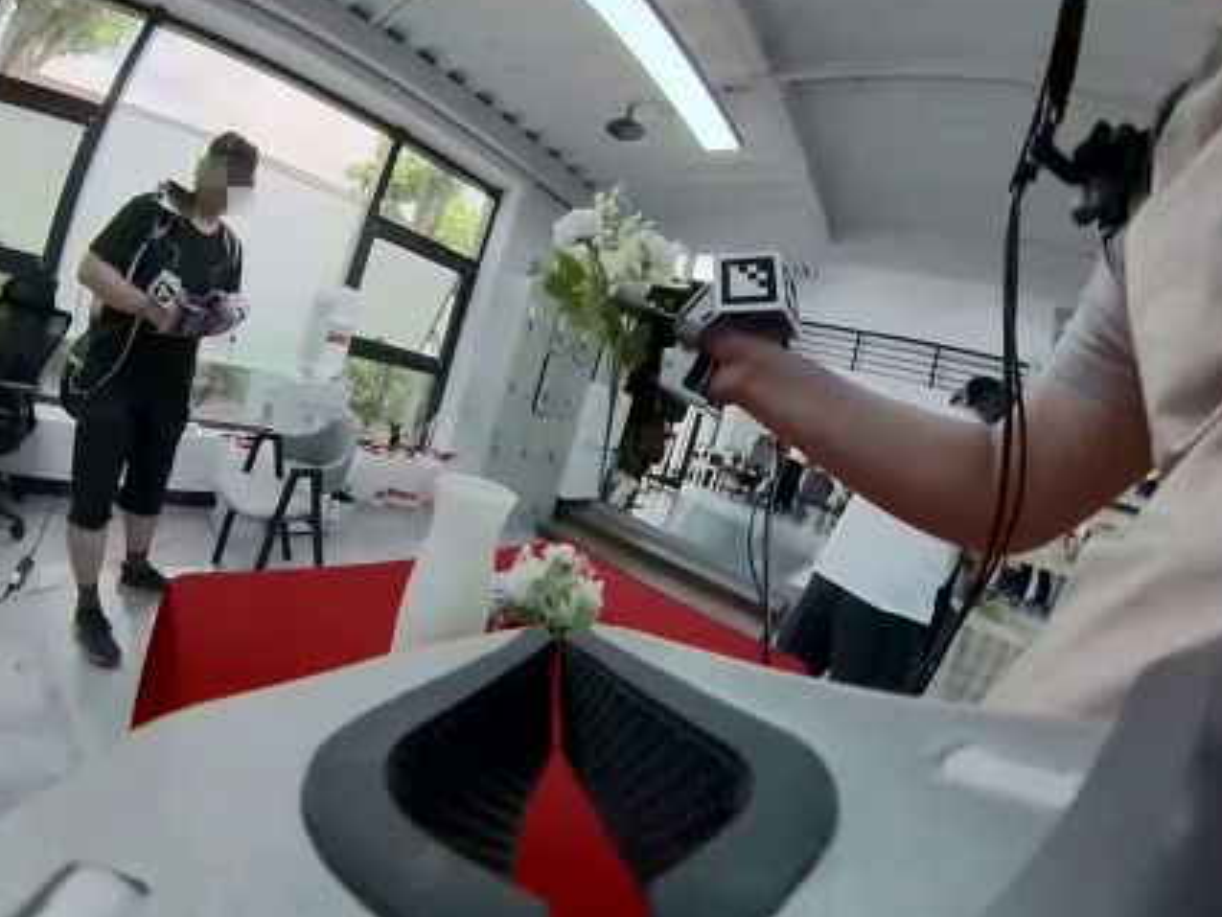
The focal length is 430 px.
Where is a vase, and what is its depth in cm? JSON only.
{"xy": [458, 561], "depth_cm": 38.6}
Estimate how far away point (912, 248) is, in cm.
241.8
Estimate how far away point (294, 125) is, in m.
2.17
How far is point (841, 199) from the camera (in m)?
2.47
